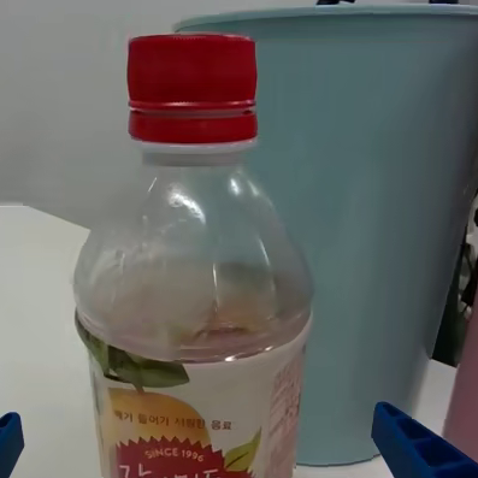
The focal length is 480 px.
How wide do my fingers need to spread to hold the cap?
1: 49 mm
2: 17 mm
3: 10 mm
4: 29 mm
4: 29 mm
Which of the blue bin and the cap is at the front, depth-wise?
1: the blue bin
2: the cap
2: the cap
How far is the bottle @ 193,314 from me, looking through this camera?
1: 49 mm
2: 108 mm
2: 108 mm
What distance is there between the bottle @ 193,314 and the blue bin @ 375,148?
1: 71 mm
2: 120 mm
2: 120 mm
